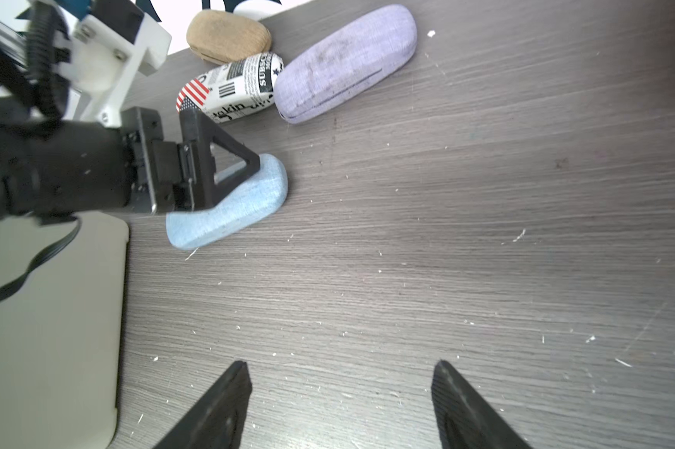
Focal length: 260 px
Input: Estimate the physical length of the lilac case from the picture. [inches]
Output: Looks like 6.2 inches.
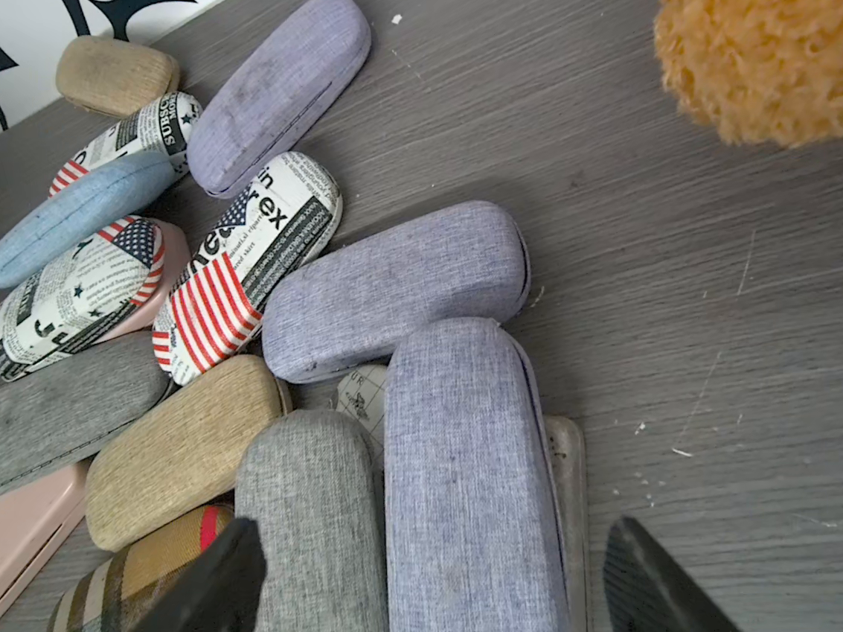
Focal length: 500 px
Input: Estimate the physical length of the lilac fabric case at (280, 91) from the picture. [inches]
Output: Looks like 6.0 inches.
